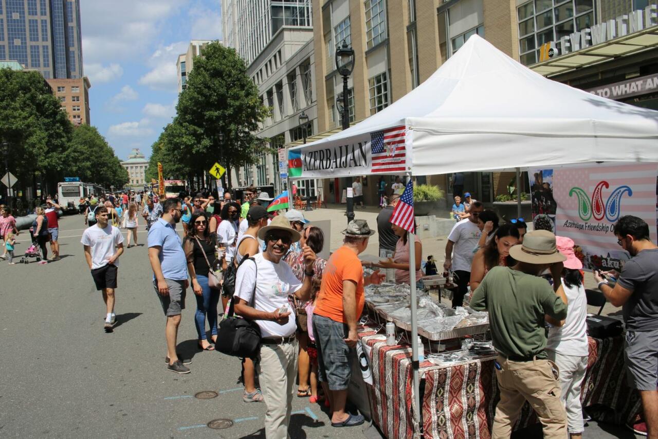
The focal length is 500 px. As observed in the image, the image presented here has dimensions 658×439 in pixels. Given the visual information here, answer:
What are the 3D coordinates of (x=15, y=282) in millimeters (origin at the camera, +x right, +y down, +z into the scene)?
(-7750, 1564, 12469)

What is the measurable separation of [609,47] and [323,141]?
35.1 feet

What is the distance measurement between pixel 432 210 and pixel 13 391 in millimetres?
15804

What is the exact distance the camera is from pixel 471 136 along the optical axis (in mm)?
4273

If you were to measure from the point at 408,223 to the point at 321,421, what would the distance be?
202 centimetres

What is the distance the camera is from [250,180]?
70688mm

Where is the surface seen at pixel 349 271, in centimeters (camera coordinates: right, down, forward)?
(16, 42, 404)

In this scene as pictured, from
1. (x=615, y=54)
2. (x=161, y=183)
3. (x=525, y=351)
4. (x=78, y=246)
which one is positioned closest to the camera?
(x=525, y=351)

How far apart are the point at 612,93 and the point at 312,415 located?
12.3 metres

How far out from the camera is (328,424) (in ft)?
14.9

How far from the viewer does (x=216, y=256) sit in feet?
23.1

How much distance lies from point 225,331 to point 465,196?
13.2m

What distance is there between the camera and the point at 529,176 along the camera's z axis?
810 cm

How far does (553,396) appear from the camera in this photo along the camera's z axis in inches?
134

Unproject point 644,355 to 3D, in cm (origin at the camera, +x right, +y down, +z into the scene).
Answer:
(239, 103, 381)

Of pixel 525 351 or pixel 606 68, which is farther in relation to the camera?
pixel 606 68

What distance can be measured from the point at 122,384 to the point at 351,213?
28.8 feet

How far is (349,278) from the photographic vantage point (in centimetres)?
403

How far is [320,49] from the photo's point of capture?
123ft

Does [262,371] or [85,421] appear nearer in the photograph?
[262,371]

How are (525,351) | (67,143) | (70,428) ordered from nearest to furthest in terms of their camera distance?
(525,351) → (70,428) → (67,143)

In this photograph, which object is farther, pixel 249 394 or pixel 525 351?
pixel 249 394

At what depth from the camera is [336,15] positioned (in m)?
34.2
